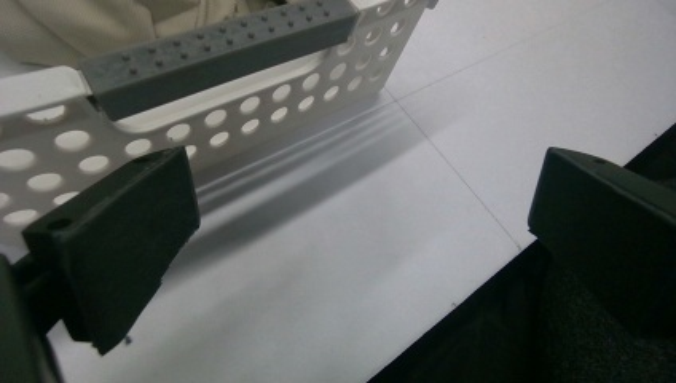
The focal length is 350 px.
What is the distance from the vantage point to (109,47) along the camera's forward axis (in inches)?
6.27

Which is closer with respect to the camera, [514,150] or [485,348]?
[514,150]

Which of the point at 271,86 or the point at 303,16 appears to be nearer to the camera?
the point at 303,16

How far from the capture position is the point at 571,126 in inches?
8.66

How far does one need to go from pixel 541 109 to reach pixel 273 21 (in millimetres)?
195

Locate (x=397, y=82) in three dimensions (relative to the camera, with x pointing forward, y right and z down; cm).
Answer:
(20.9, 3.7, -6.6)

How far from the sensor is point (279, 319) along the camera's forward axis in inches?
5.64

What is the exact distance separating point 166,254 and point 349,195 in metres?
0.106

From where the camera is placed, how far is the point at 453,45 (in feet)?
0.758

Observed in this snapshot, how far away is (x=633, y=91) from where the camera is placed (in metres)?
0.247

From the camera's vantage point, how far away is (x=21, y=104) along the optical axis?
2.95 inches

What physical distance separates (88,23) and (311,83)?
0.341 ft

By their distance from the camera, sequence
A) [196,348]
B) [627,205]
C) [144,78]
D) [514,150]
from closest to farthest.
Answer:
[627,205]
[144,78]
[196,348]
[514,150]

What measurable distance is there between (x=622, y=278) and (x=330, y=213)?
0.117 metres

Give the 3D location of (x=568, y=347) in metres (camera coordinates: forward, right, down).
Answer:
(0.219, 0.148, 0.100)

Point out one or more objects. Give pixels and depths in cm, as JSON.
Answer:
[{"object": "cloth", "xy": [98, 21], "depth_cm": 15.4}]

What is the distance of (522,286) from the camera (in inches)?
11.09

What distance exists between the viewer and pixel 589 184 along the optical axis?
0.071 m
